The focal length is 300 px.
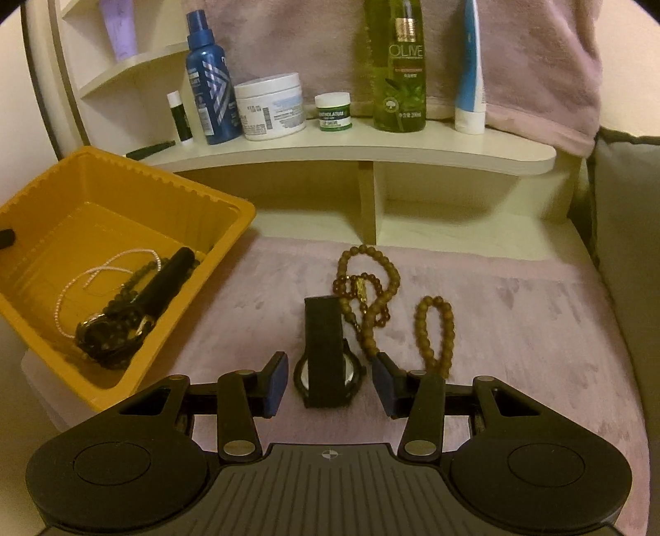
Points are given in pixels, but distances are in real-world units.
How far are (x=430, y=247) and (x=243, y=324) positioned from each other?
0.596 ft

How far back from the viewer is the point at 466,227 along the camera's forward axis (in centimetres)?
29.8

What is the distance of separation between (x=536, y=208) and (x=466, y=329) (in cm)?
20.7

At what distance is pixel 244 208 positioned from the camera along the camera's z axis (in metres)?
0.27

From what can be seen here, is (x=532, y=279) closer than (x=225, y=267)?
Yes

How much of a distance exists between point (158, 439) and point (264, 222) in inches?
12.42

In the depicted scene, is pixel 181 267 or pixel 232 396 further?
pixel 181 267

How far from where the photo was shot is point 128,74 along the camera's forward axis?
0.877 ft

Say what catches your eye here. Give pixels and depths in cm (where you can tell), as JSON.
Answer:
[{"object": "grey cushion", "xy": [627, 231]}, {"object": "tube", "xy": [470, 70], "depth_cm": 18.9}, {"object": "black watch", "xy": [326, 363], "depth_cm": 18.0}, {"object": "pearl string", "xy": [100, 268]}, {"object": "white shelf", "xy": [413, 144], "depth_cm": 21.5}, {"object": "yellow plastic tray", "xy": [231, 210], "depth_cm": 27.2}]

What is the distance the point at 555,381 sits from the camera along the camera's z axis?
0.16 metres

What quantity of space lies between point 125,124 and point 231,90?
0.19 m

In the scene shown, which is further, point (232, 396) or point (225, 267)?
point (225, 267)

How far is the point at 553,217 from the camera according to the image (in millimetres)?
290

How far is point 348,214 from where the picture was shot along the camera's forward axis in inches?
13.29

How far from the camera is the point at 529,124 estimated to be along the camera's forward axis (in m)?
0.21

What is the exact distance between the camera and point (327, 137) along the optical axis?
24.4 cm

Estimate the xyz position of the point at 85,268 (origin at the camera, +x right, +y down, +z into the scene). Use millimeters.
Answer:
(-258, -16, 256)

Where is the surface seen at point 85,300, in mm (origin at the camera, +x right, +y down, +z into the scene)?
(-237, 17, 235)
